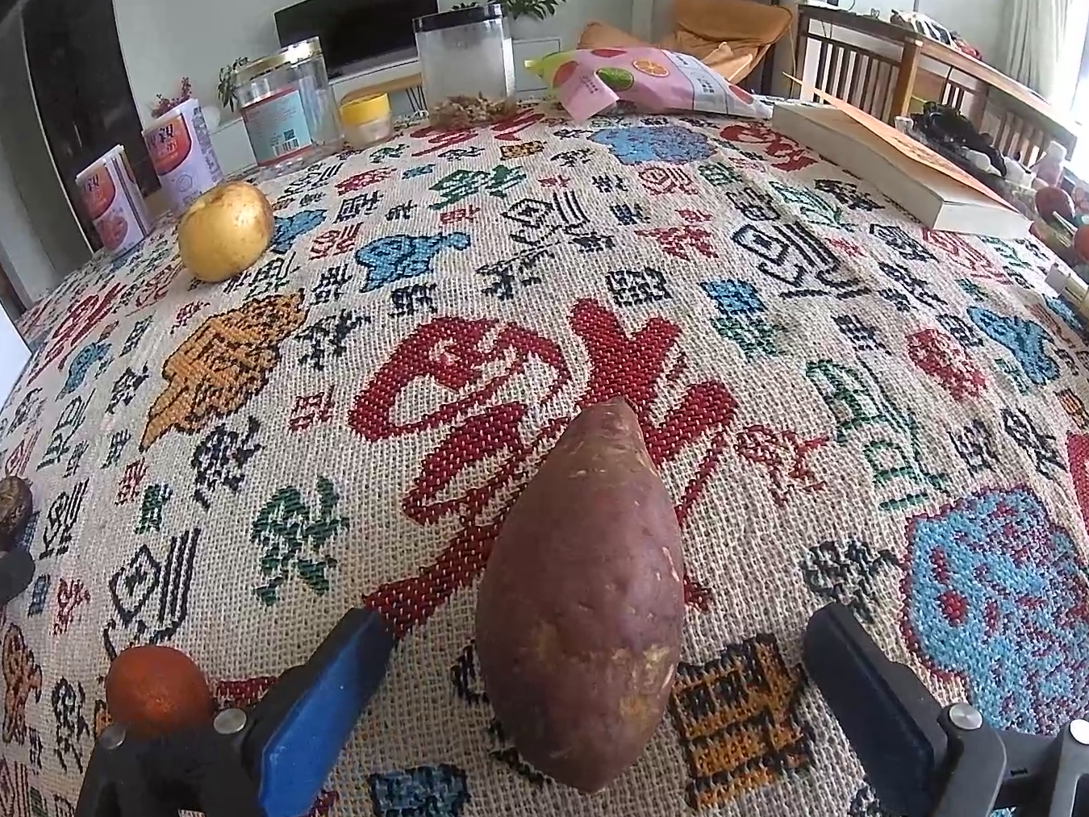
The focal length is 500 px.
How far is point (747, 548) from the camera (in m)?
0.121
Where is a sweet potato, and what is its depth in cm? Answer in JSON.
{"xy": [582, 586], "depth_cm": 7.9}
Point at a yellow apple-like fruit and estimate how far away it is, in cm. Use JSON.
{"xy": [223, 230], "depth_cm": 19.4}
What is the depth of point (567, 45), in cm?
186.6
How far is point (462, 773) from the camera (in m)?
0.091
